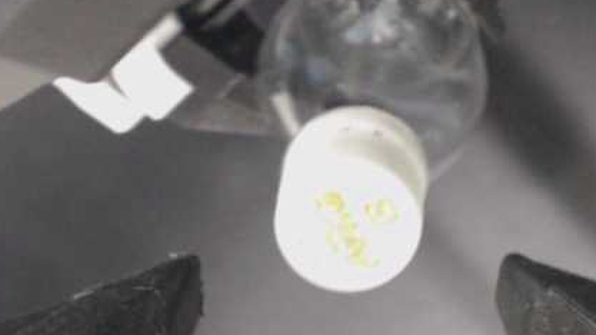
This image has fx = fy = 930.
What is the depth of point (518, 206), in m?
0.41
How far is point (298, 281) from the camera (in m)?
0.44
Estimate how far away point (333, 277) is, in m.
0.20
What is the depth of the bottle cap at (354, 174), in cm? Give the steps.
Physical size ≈ 4.2 cm
Endpoints: (338, 291), (364, 106)
Size in the image = √((364 - 338)² + (291 - 106)²) = 187 px
Distance = focal length · physical size / size in the image = 930 · 4.2 / 187 = 20.9 cm
